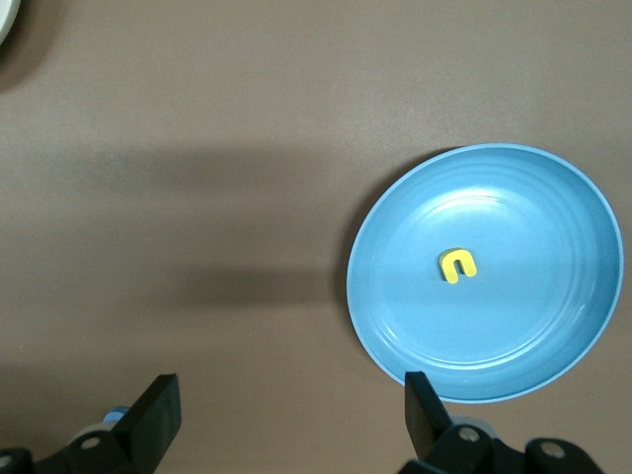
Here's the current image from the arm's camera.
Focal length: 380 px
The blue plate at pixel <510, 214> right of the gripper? Yes.
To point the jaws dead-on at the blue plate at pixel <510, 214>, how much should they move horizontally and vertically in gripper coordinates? Right by 6.1in; up by 2.5in.
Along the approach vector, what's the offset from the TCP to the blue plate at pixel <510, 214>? 4.9in.
